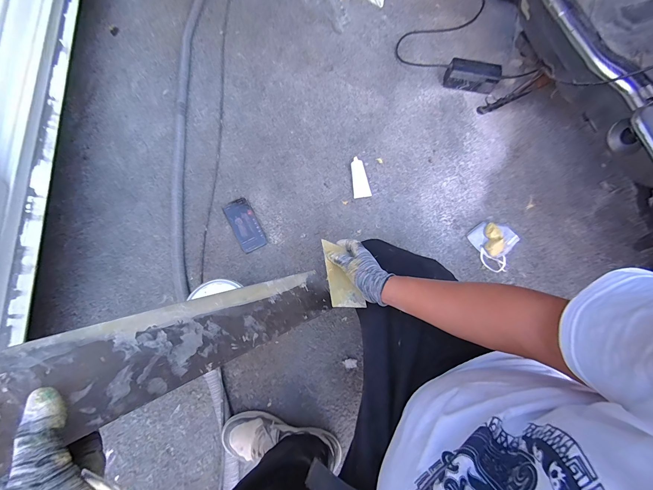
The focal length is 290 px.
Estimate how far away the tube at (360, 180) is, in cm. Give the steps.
Opposite edges: (355, 156), (361, 198)
Physical size across the line of sight: about 12.8 cm
Size in the image = sqrt((361 - 355)^2 + (198 - 156)^2) = 42 px
Depth = focal length * physical size / size in the image = 290 * 12.8 / 42 = 88.4 cm
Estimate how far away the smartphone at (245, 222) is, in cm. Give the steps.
Opposite edges: (232, 201), (257, 249)
Physical size across the line of sight: about 15.9 cm
Size in the image = sqrt((257 - 232)^2 + (249 - 201)^2) = 54 px
Depth = focal length * physical size / size in the image = 290 * 15.9 / 54 = 85.4 cm
